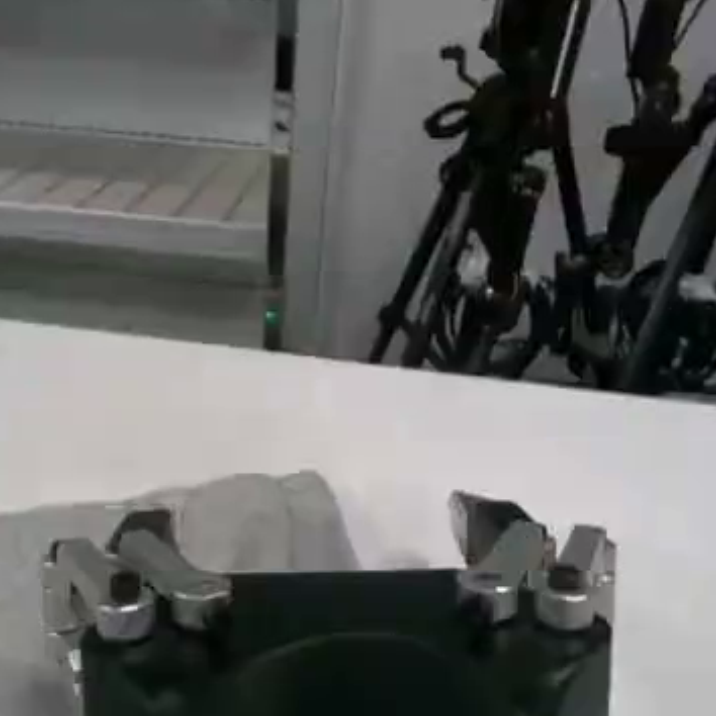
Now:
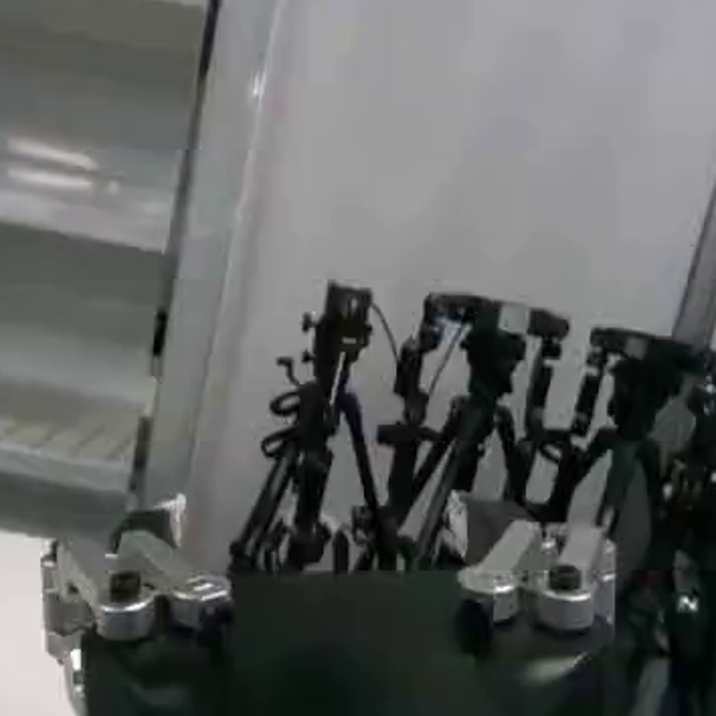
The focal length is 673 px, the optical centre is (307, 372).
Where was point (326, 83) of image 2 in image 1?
out of view
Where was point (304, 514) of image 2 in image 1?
[501, 263]
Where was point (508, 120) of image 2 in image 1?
out of view
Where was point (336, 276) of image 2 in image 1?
out of view
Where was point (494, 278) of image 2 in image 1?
out of view
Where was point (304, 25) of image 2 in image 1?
out of view
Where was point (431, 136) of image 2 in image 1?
out of view
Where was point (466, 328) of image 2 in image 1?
out of view
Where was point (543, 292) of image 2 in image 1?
out of view
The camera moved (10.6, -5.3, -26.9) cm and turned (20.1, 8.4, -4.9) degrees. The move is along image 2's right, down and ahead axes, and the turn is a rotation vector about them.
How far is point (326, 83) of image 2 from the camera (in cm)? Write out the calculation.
In image 1: out of view, so can't triangulate
Estimated depth ≈ 142.9 cm
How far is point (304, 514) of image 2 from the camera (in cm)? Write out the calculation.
In image 1: (501, 263)
Lens distortion: small
Corrected for the turn = (501, 263) rotated by (-20.1, -8.4, 4.9) degrees = (396, 514)
Disparity in x = 396 - 304 = 92 px
Pixels from centre = 396 - 307 = 89 px
Depth = (focal length × move right - pixels from centre × move ahead) / disparity = (673 × 10.6 - 89 × (-26.9)) / 92 = (7133.8 - (-2394.1)) / 92 = 9527.9 / 92 = 103.6 cm
